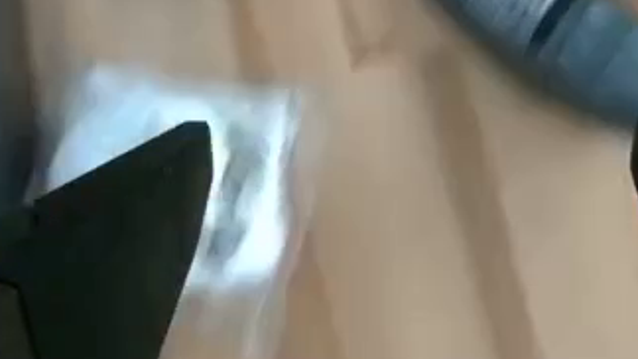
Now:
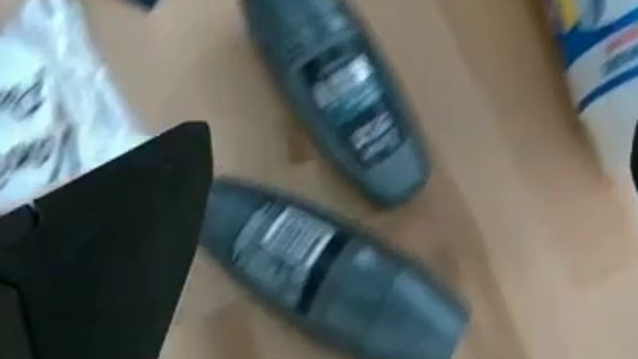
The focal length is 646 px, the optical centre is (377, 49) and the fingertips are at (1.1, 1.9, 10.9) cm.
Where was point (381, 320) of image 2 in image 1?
[609, 71]
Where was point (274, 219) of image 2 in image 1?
out of view
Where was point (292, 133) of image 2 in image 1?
out of view
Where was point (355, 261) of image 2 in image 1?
[587, 14]
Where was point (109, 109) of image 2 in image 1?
out of view
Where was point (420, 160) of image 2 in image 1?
out of view
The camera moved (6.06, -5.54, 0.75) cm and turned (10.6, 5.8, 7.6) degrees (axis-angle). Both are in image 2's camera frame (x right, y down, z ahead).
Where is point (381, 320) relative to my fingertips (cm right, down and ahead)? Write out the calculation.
Match in image 1: (609, 71)
Lens distortion: small
Corrected for the turn = (609, 71) rotated by (-10.6, -5.8, -7.6) degrees = (550, 163)
Disparity in x = 550 - 381 = 169 px
Pixels from centre = 550 - 377 = 173 px
Depth = (focal length × move right - pixels from centre × move ahead) / disparity = (646 × 6.06 - 173 × 0.75) / 169 = (3914.76 - 129.75) / 169 = 3785.01 / 169 = 22.4 cm
Right of the camera = (x - centre x) × depth / focal length = (381 - 377) × 22.4 / 646 = 0.1 cm
Down from the camera = (y - centre y) × depth / focal length = (320 - 49) × 22.4 / 646 = 9.4 cm
From the fingertips = (right, down, depth) - fingertips = (0.1, 9.4, 22.4) - (1.1, 1.9, 10.9) = (-1.0, 7.5, 11.5) cm
Between the fingers? no
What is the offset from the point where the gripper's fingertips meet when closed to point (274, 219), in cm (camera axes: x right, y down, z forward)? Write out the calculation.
Match in image 1: out of view, so can't triangulate
Depth by eye ≈ 24.3 cm
Right of the camera = (x - centre x) × depth / focal length = (274 - 377) × 24.3 / 646 = -3.9 cm
Down from the camera = (y - centre y) × depth / focal length = (219 - 49) × 24.3 / 646 = 6.4 cm
From the fingertips = (right, down, depth) - fingertips = (-3.9, 6.4, 24.3) - (1.1, 1.9, 10.9) = (-5.0, 4.5, 13.4) cm
Between the fingers? no
